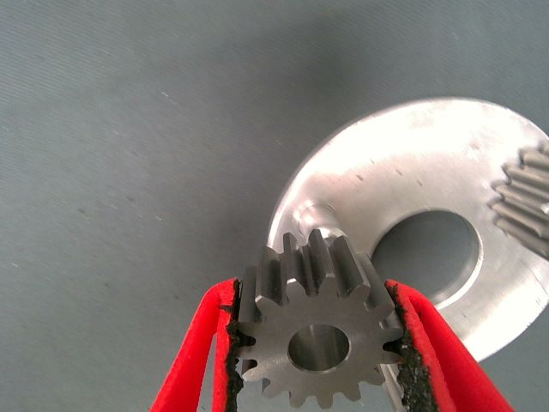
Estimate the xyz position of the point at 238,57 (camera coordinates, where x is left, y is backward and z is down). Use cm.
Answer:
(1.5, -12.1, -5.6)

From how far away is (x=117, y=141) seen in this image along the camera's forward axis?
4.99 inches

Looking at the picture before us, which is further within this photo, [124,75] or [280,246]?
[280,246]

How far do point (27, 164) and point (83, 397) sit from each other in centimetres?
11.8

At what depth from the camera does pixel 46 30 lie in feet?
0.369

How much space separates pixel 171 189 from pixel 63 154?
1.64 inches

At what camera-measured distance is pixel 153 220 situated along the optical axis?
13.9 centimetres

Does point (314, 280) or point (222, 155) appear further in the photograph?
point (222, 155)

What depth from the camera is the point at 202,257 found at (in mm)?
146

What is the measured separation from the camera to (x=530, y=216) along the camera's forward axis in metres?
0.125

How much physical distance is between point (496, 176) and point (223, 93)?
0.378 ft

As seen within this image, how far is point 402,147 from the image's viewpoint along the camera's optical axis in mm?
131

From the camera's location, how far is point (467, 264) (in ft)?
0.525

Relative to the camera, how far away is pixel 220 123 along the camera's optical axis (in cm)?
12.8

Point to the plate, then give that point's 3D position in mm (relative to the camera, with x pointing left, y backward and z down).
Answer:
[404,171], at (-50, -134, -16)

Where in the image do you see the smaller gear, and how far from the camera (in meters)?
[316,343], 0.088 meters

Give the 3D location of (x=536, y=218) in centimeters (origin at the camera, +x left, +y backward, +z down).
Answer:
(-9.5, -12.3, 0.3)

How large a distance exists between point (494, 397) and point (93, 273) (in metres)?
0.147

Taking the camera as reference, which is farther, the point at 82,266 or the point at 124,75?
the point at 82,266
